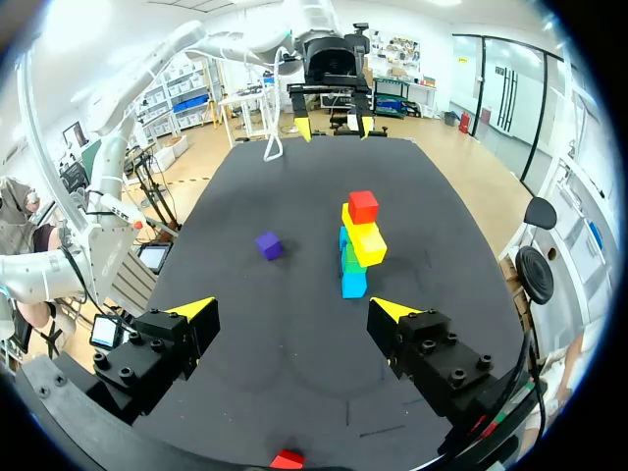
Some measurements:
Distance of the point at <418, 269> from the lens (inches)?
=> 11.9 in
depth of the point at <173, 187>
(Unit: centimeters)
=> 201.1 cm
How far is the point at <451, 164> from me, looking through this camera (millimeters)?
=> 1985 mm
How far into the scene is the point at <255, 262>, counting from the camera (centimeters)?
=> 34.2 cm
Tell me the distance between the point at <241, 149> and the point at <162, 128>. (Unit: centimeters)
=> 459.7 cm
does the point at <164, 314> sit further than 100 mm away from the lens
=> Nope
